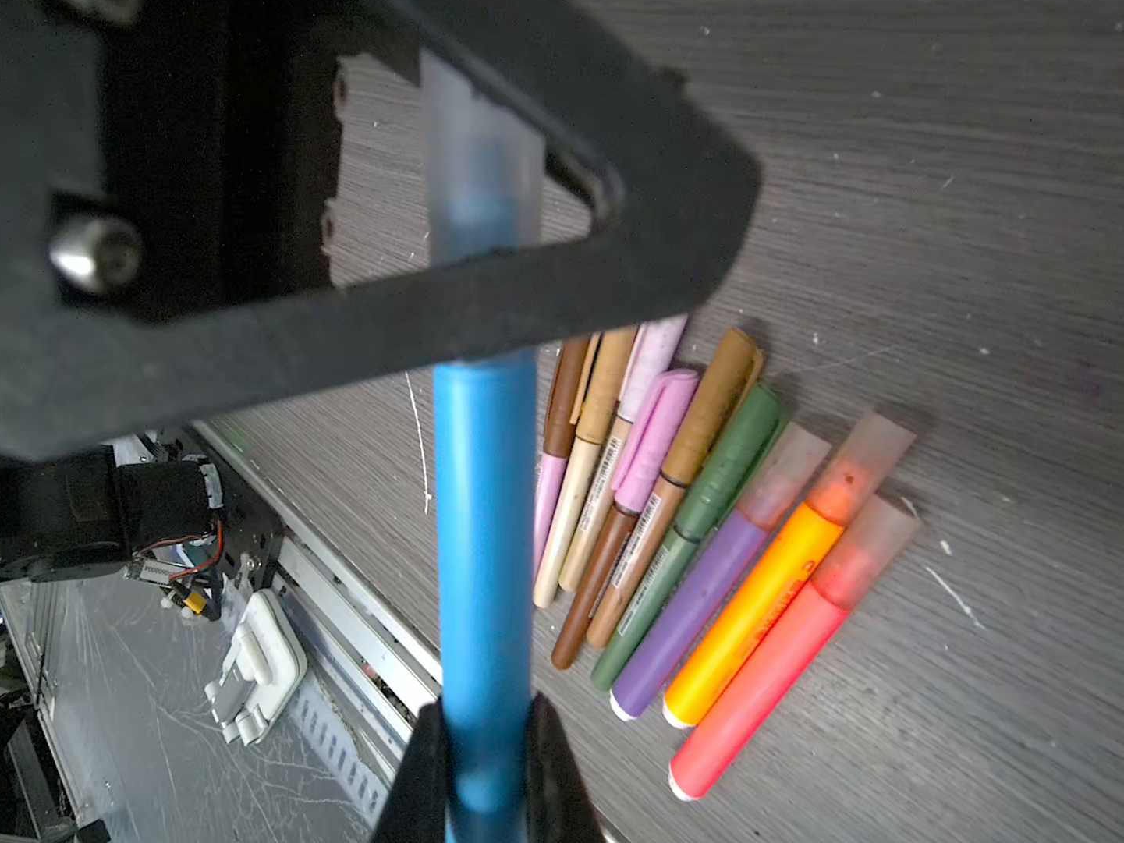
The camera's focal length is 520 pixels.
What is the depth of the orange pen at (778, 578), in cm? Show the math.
Physical size ≈ 13.0 cm
Edges: (673, 723), (892, 422)
Size in pixels = √((892 - 673)² + (723 - 422)²) = 372 px
Depth = focal length · physical size / size in pixels = 520 · 13.0 / 372 = 18.2 cm
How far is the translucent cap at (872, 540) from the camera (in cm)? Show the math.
Physical size ≈ 3.6 cm
Edges: (825, 598), (899, 509)
Size in pixels = √((899 - 825)² + (598 - 509)²) = 116 px
Depth = focal length · physical size / size in pixels = 520 · 3.6 / 116 = 16.1 cm
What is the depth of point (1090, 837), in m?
0.151
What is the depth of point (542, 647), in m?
0.260
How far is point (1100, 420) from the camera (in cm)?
14.8
